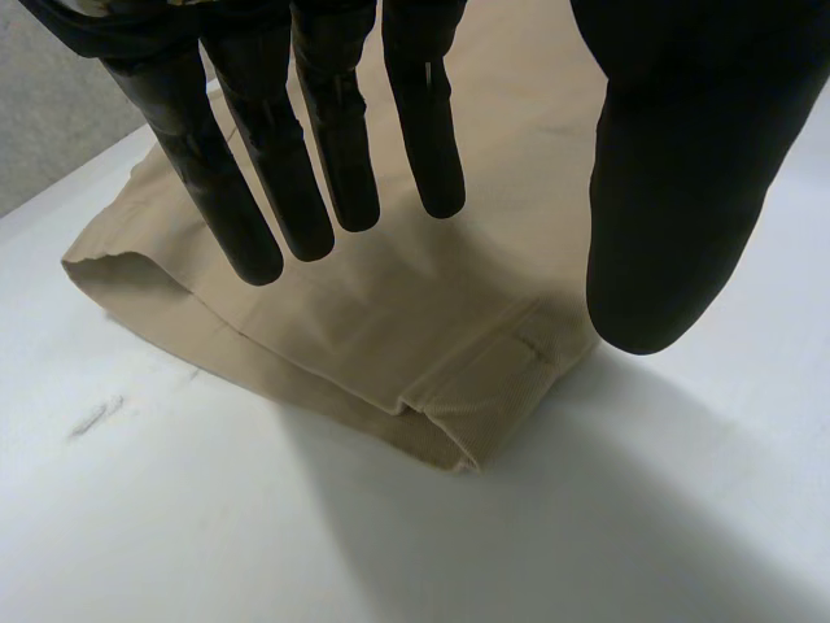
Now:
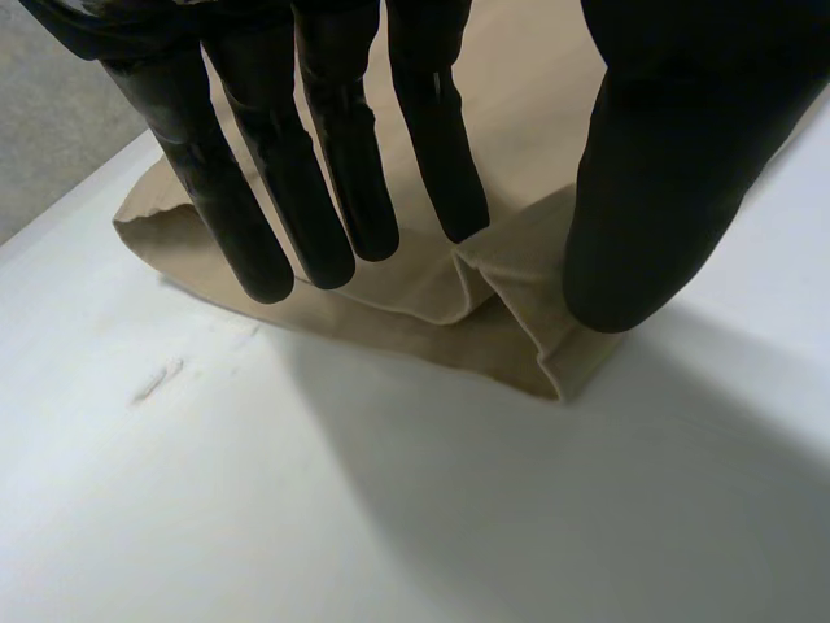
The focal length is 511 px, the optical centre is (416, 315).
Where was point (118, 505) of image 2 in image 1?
[46, 539]
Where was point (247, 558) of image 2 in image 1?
[163, 594]
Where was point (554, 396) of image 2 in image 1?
[438, 459]
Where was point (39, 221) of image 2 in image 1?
out of view
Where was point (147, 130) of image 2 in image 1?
[110, 148]
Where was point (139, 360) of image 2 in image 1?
[80, 394]
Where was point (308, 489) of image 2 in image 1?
[224, 532]
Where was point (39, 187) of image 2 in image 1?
out of view
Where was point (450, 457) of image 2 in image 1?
[348, 509]
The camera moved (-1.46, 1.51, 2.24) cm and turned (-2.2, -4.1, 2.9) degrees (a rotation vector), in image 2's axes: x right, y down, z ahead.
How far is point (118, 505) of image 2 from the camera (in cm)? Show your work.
Same point in image 1: (46, 539)
Lens distortion: small
With the camera's turn undone = (46, 539) rotated by (2.2, 4.1, -2.9) degrees = (115, 523)
Shift in y = 523 - 505 = 18 px
Pixels from centre = 523 - 315 = 208 px
Depth = (focal length * move down - pixels from centre * move ahead) / shift = (511 * 1.51 - 208 * 2.24) / 18 = (771.61 - 465.92) / 18 = 305.69 / 18 = 17.0 cm
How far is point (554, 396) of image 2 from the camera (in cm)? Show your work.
Same point in image 1: (438, 459)
Lens distortion: small
With the camera's turn undone = (438, 459) rotated by (2.2, 4.1, -2.9) degrees = (481, 437)
Shift in x = 481 - 554 = -73 px
Pixels from centre = 481 - 416 = 65 px
Depth = (focal length * move right - pixels from centre * move ahead) / shift = (511 * (-1.46) - 65 * 2.24) / (-73) = (-746.06 - 145.6) / (-73) = -891.66 / (-73) = 12.2 cm
